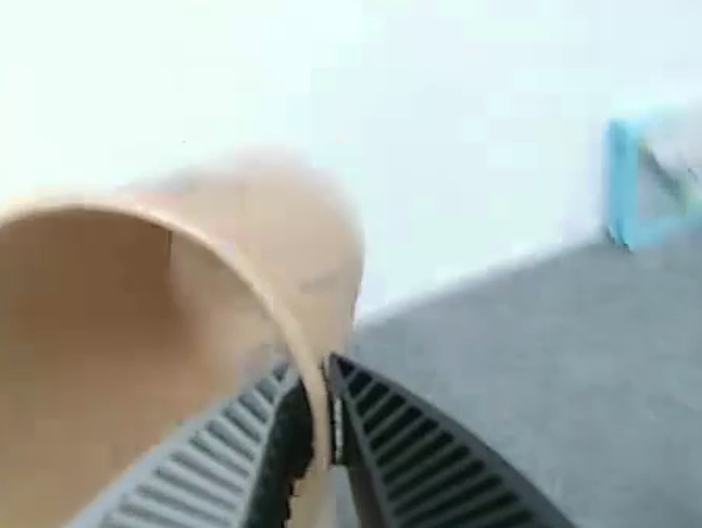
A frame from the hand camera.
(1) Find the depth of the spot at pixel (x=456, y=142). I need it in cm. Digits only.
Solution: 55.3
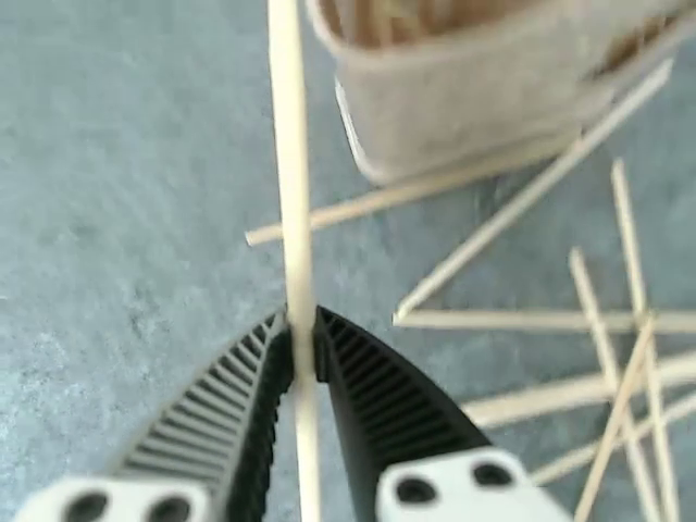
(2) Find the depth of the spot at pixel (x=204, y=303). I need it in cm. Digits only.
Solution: 28.6
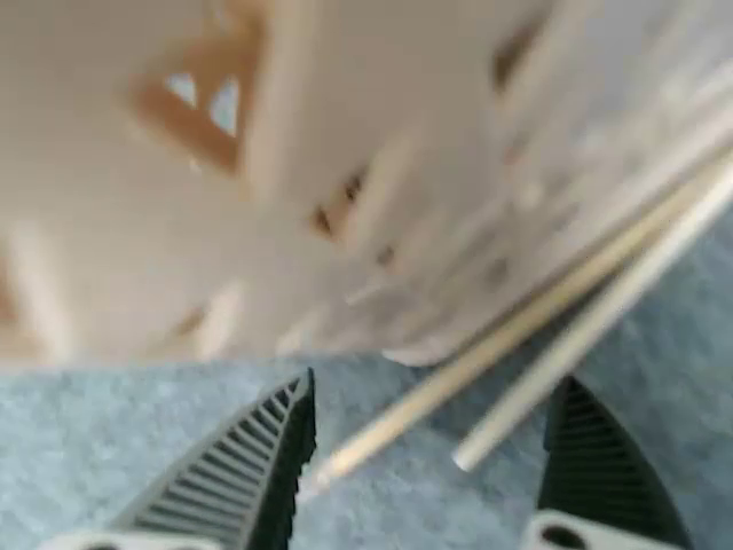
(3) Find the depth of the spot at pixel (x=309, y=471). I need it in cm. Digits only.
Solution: 14.6
